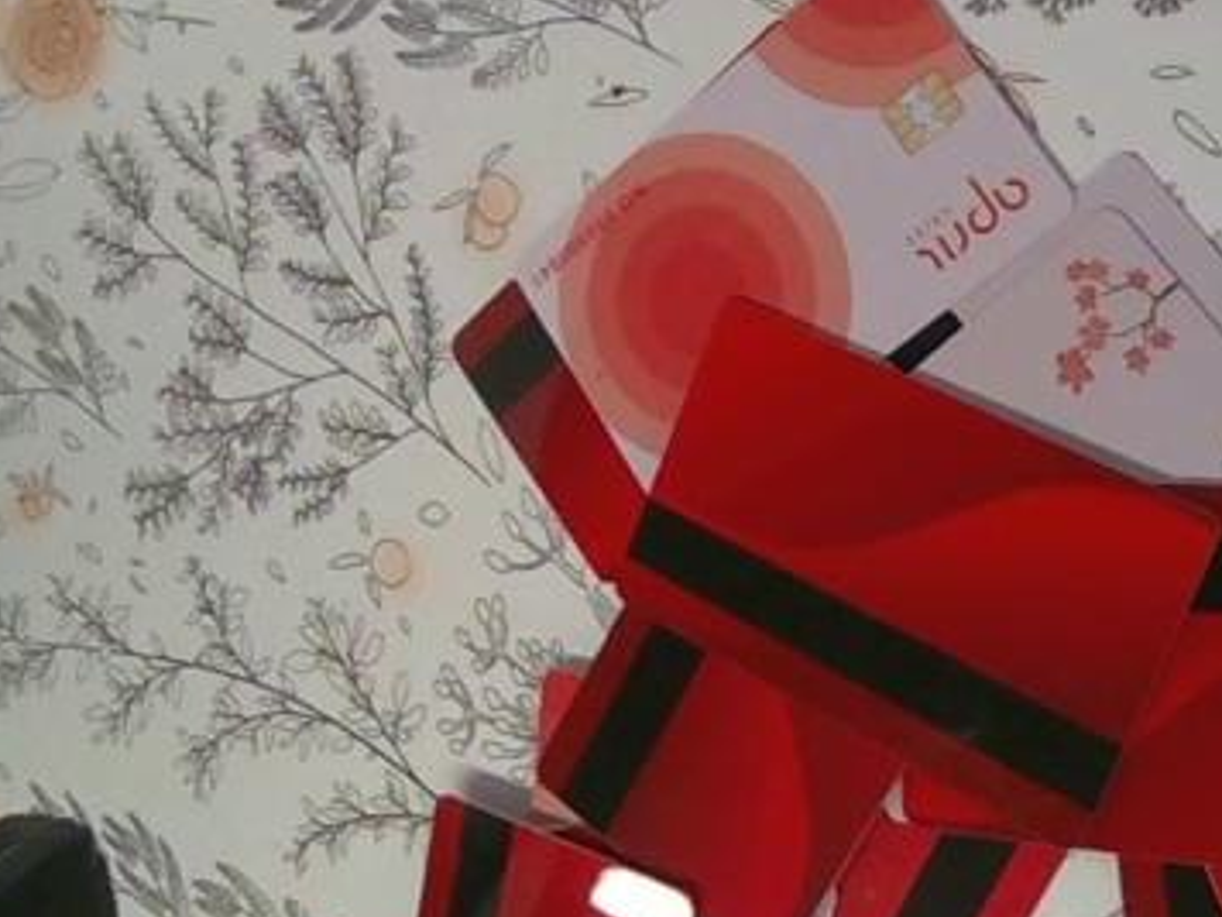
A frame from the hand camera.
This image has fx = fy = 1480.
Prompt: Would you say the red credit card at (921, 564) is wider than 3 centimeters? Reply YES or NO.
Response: YES

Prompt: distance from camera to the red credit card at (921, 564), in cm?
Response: That's 22.5 centimeters.

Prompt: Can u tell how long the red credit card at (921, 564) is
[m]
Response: It's about 0.085 meters long.

